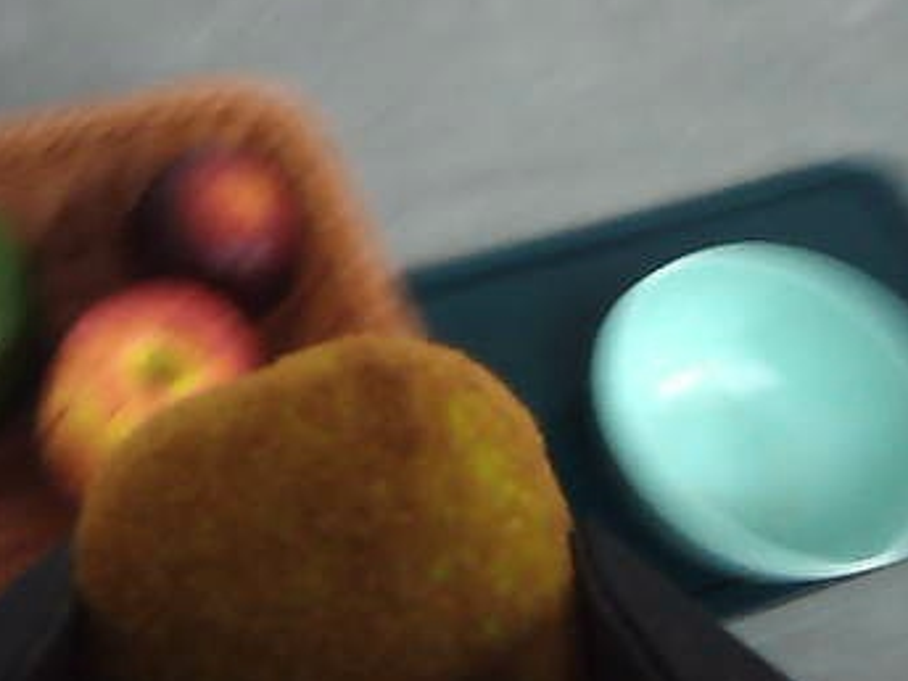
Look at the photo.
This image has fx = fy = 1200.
Question: I'm about to grab the apple at [220, 220]. How wide is it?
Answer: about 55 mm

